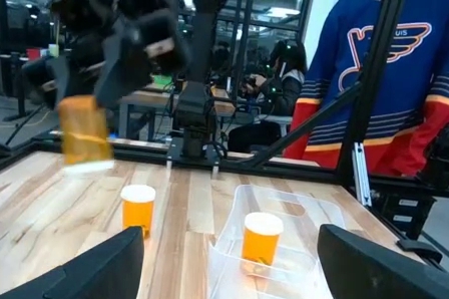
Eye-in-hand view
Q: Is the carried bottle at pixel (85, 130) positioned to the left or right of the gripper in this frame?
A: left
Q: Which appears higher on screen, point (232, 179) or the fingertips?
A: point (232, 179)
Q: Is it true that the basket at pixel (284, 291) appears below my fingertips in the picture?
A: yes
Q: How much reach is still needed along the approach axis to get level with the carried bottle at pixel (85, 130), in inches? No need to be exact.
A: 7 in
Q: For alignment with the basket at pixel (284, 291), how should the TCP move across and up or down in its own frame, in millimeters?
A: 83 mm right; 195 mm down
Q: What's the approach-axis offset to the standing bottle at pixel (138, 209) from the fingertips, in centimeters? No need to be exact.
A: 30 cm
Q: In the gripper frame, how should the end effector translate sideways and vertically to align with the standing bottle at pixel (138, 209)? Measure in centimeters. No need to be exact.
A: 10 cm left; 13 cm down
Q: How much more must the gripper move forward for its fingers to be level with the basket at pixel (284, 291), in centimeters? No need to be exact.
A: 22 cm
